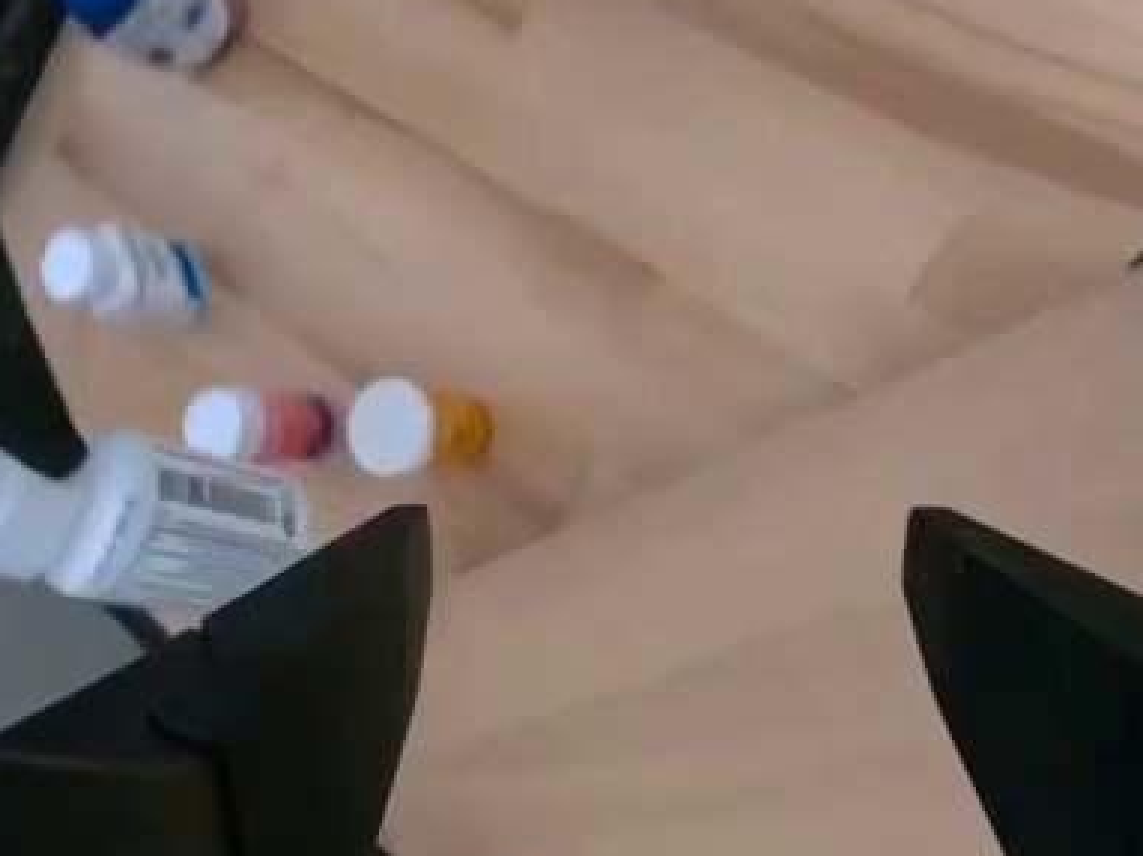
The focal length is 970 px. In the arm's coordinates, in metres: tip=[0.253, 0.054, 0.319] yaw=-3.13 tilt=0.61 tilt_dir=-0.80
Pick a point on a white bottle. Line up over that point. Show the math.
White bottle: pixel (165, 529)
Spot straight below the gripper: (946, 475)
Offset right in the image: about -0.194 m
Offset up in the image: about -0.014 m
Image right, in the arm's axes = (cos(yaw), sin(yaw)) = (cos(-3.13), sin(-3.13)) = (-1.000, -0.012)
Image up, in the arm's axes = (-sin(yaw), cos(yaw)) = (0.012, -1.000)
Move = offset right * image right + offset up * image up = -0.194 * (-1.000, -0.012) + (-0.014) * (0.012, -1.000) = (0.194, 0.016) m
New position = tip + move = (0.253, 0.054) + (0.194, 0.016) = (0.447, 0.070) m
Distance to move = sqrt(0.194^2 + 0.016^2) = 0.195 m
Lined up to begin with (within 0.02 m)? 0.195 >= 0.02, so no
